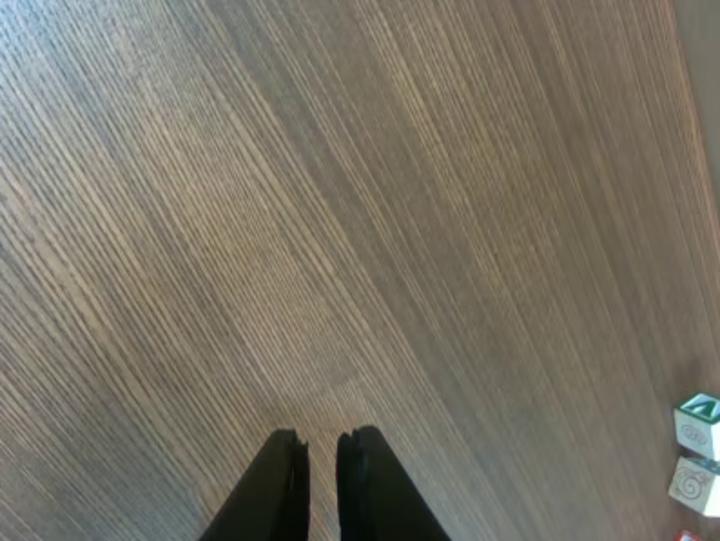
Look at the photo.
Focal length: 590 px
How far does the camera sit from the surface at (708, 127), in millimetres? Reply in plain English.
The surface at (708, 127) is at a depth of 393mm.
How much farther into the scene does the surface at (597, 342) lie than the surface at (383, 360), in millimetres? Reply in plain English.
The depth gap between the surface at (383, 360) and the farther surface at (597, 342) is 72mm.
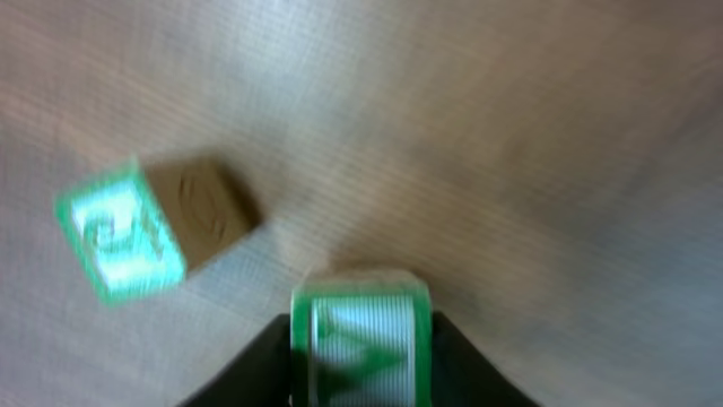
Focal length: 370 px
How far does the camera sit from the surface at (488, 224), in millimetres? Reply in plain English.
The surface at (488, 224) is at a depth of 103mm.
